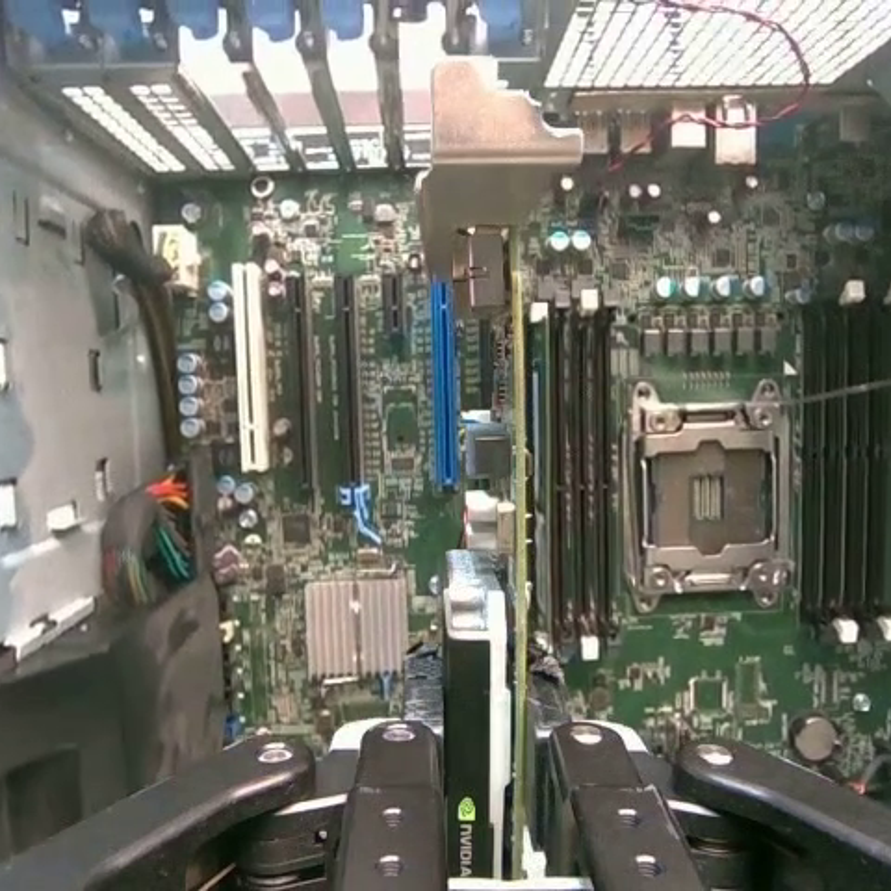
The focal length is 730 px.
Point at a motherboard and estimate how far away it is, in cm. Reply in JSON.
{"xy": [715, 325], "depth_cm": 31.9}
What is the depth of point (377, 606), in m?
0.322
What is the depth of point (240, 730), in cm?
32.8
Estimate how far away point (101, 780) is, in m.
0.204
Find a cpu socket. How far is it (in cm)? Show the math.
Pixel: (708, 474)
Endpoints: (705, 404), (708, 593)
Span in pixels = √((708 − 705)² + (593 − 404)²) = 189 px
True span ≈ 8.4 cm
Distance from the camera = focal length × true span ÷ span in pixels = 730 × 8.4 ÷ 189 = 32.4 cm
